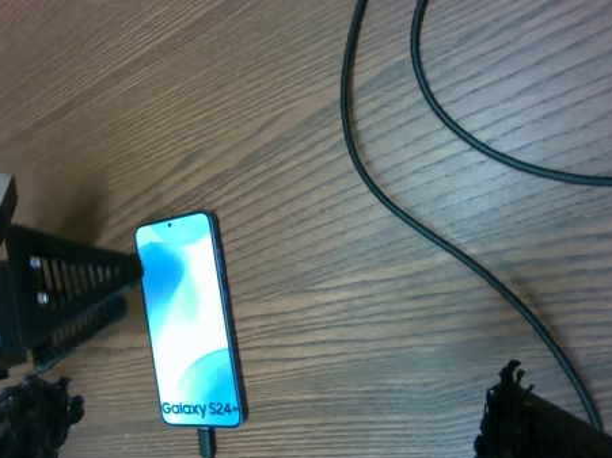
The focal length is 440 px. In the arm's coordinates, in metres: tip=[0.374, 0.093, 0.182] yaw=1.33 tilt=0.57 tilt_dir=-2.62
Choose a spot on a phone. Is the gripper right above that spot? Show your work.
Phone: at (187, 304)
Spot straight below the gripper: (407, 291)
Error right in the image: about -0.159 m
Error up in the image: about -0.018 m
Image right, in the arm's axes = (cos(yaw), sin(yaw)) = (cos(1.33), sin(1.33)) = (0.238, 0.971)
Image up, in the arm's axes = (-sin(yaw), cos(yaw)) = (-0.971, 0.238)
Move = error right * image right + error up * image up = -0.159 * (0.238, 0.971) + (-0.018) * (-0.971, 0.238) = (-0.020, -0.159) m
New position = tip + move = (0.374, 0.093) + (-0.020, -0.159) = (0.354, -0.066) m
Length of the move = sqrt((-0.020)^2 + (-0.159)^2) = 0.160 m
Lined up (within 0.02 m)? 0.160 >= 0.02, so no
